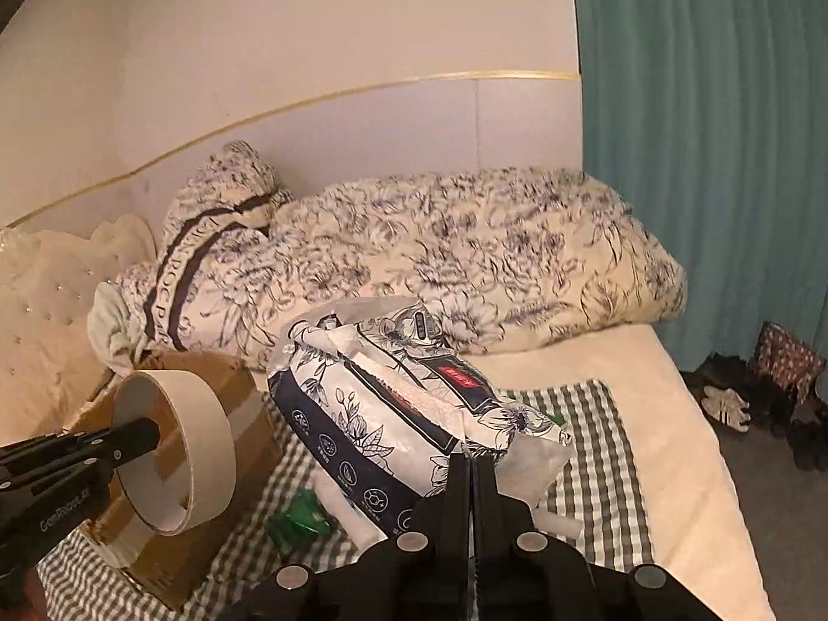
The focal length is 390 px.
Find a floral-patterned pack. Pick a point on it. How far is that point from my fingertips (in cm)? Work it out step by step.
Where the fingertips would meet: at (471, 472), depth ≈ 12.9 cm
Floral-patterned pack: at (367, 379), depth ≈ 14.2 cm
Forward = object depth - fingertip depth = 14.2 - 12.9 = 1.3 cm
Right of the fingertips ≈ -3.9 cm
Down from the fingertips ≈ -3.2 cm
Straight-line distance = √(forward² + right² + down²) = √(1.3² + (-3.9)² + (-3.2)²) = 5.2 cm
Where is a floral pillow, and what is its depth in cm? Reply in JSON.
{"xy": [529, 258], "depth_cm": 65.1}
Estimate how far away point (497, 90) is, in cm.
99.0
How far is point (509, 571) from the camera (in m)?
0.07
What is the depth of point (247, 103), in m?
1.04
